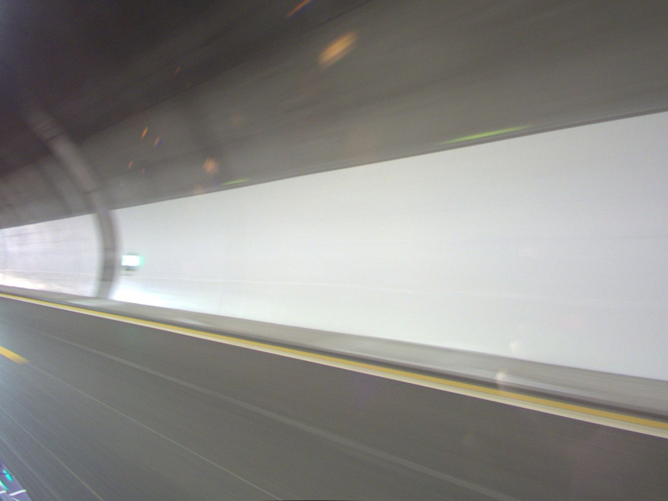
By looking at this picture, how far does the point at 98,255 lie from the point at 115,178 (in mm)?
3907

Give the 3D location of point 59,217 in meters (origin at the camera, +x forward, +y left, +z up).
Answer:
(16.66, 11.36, 1.32)

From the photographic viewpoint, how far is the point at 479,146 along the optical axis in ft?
20.3

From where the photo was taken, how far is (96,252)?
1510 centimetres

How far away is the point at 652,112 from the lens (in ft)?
16.3

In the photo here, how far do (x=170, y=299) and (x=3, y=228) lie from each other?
16822 millimetres

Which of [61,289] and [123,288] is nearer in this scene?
[123,288]

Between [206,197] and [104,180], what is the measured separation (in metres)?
5.05

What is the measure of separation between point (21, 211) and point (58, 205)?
444cm

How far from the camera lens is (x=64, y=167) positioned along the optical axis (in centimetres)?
1390

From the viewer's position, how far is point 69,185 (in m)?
14.6

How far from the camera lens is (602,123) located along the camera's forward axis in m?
5.26

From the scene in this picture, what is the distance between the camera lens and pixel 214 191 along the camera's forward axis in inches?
400

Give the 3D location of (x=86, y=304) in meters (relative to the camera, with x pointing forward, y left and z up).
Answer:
(12.64, 7.74, -1.64)

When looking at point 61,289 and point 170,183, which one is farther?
point 61,289

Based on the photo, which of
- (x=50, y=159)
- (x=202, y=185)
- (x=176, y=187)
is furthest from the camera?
(x=50, y=159)

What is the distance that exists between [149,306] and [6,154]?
973 cm

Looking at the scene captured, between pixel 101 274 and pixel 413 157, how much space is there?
12.7 meters

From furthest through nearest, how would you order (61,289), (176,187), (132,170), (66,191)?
1. (61,289)
2. (66,191)
3. (132,170)
4. (176,187)

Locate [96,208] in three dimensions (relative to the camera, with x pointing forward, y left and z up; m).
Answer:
(14.31, 8.40, 1.43)

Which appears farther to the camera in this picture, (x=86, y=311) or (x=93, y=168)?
(x=93, y=168)

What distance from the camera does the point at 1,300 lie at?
14369mm

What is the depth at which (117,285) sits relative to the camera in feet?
45.1
